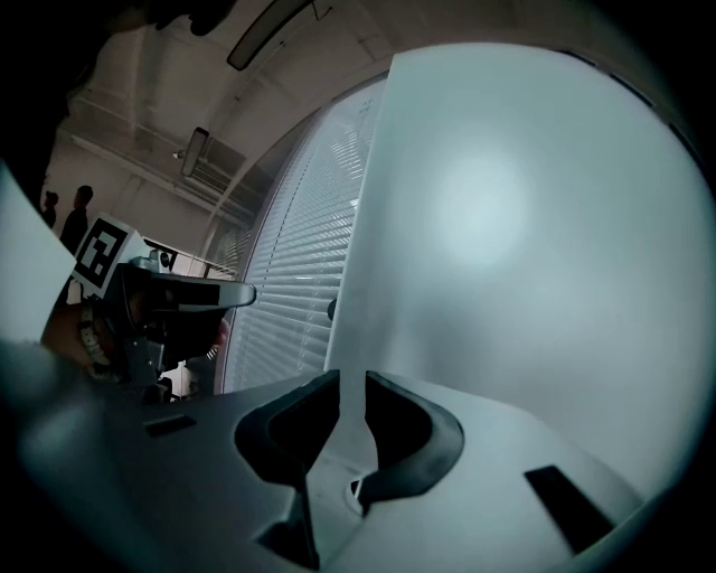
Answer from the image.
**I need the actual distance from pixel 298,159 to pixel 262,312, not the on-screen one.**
61.1 cm

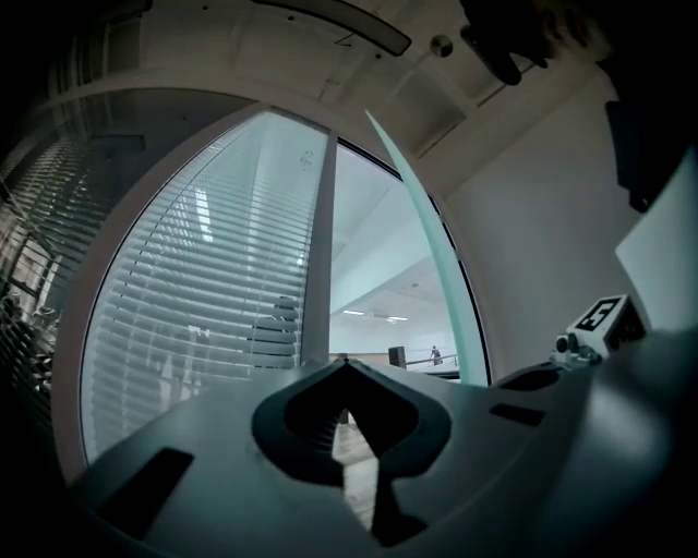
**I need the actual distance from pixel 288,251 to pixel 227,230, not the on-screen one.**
14.0 cm

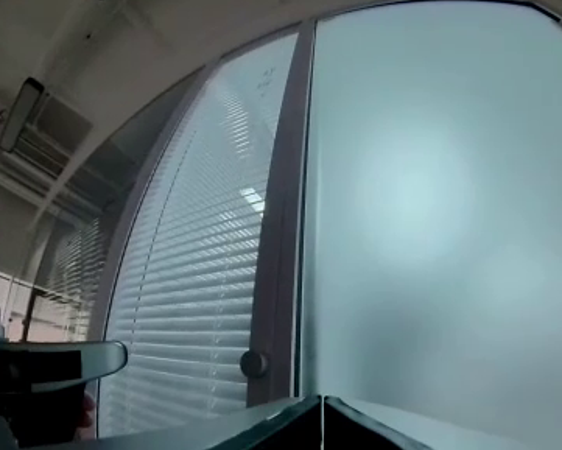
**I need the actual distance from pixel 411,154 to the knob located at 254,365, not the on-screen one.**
34.3 cm

